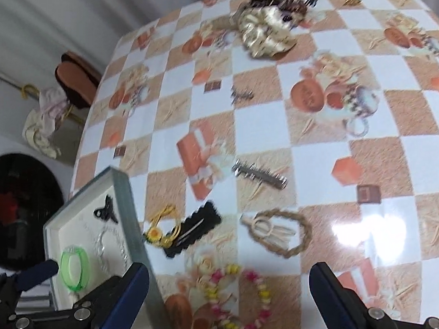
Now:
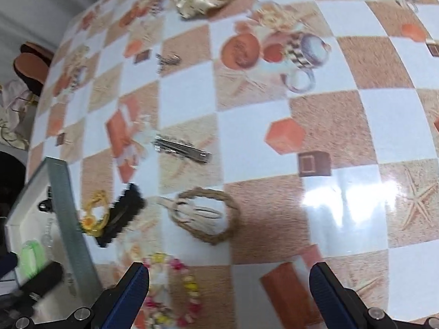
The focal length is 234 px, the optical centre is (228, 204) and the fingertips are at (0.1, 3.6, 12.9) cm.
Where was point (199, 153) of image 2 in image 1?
[277, 180]
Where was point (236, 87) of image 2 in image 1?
[306, 127]
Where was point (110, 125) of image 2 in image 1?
[182, 145]
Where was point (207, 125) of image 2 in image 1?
[283, 157]
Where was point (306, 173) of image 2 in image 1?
[363, 201]
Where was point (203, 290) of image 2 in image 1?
[274, 297]
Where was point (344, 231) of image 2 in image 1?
[390, 246]
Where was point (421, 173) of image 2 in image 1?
out of view
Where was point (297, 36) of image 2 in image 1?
[353, 88]
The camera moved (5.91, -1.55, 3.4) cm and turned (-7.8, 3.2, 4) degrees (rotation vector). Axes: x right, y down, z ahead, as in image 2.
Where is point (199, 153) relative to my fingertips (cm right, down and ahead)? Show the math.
In image 1: (277, 180)
Lens distortion: small
Corrected for the turn = (277, 180) rotated by (7.8, -3.2, -4) degrees = (262, 145)
Parallax in x = 262 - 199 = 63 px
Pixels from centre = 262 - 228 = 34 px
Depth = (focal length · move right - pixels from centre · move ahead) / parallax = (234 · 5.91 - 34 · 3.4) / 63 = (1382.94 - 115.6) / 63 = 1267.34 / 63 = 20.1 cm
Right of the camera = (x - centre x) · depth / focal length = (199 - 228) · 20.1 / 234 = -2.5 cm
Down from the camera = (y - centre y) · depth / focal length = (153 - 204) · 20.1 / 234 = -4.4 cm
From the fingertips = (right, down, depth) - fingertips = (-2.5, -4.4, 20.1) - (0.1, 3.6, 12.9) = (-2.6, -8.0, 7.2) cm
Would the fingertips close on that exact spot? no
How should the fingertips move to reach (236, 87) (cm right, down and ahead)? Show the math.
In image 1: (306, 127)
Lens distortion: too large to triangulate
Depth ≈ 19.6 cm
Right of the camera ≈ 0.7 cm
Down from the camera ≈ -10.7 cm
From the fingertips = (right, down, depth) - fingertips = (0.7, -10.7, 19.6) - (0.1, 3.6, 12.9) = (0.6, -14.3, 6.7) cm
Would the fingertips close on that exact spot? no
